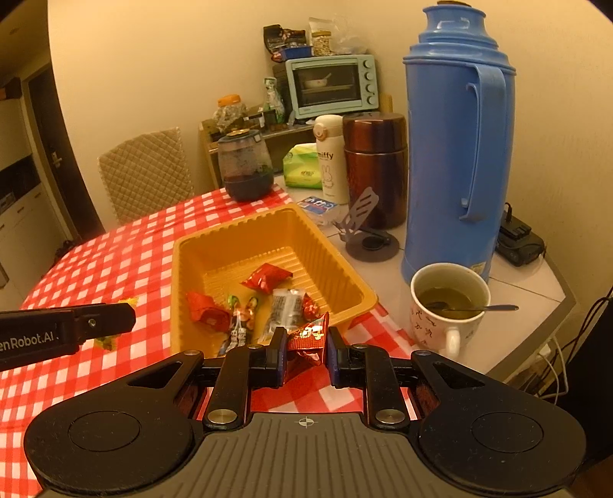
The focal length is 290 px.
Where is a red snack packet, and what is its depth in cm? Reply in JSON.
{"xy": [269, 275], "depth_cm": 39.4}
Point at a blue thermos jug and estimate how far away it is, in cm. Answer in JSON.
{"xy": [460, 82], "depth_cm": 18.9}
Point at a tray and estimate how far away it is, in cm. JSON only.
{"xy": [211, 260], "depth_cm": 46.0}
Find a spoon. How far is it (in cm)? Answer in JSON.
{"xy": [482, 308], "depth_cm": 24.1}
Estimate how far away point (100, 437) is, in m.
0.041
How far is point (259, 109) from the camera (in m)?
1.349
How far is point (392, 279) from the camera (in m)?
0.399
